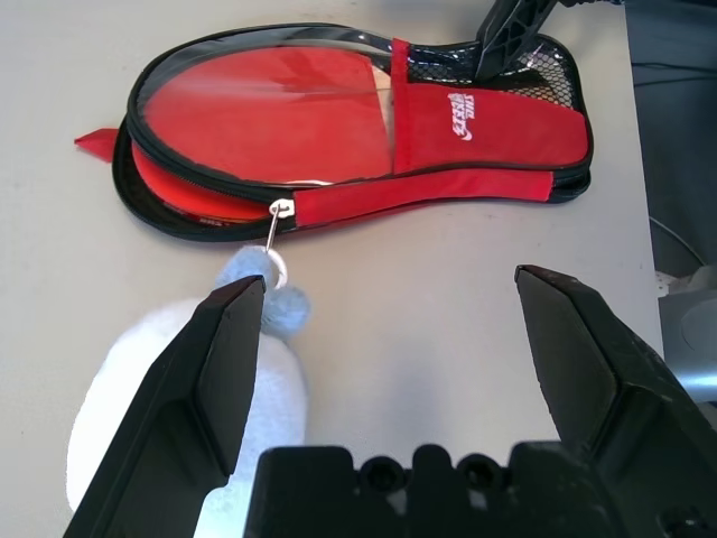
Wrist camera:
1. nearer the camera? the surface at (257, 285) or the surface at (122, 504)
surface at (122, 504)
2. Which would the camera see as farther away: the surface at (569, 469) or the surface at (299, 281)?
surface at (299, 281)
3. Camera-to-surface at (364, 434) range? Give it in centimeters.
18.2
4. how far away is the surface at (297, 92) from the camera in this shot
Give it in centimeters.
27.3
5. How far is the surface at (620, 191) from where the picture was taken? Give it in centimeters.
26.2
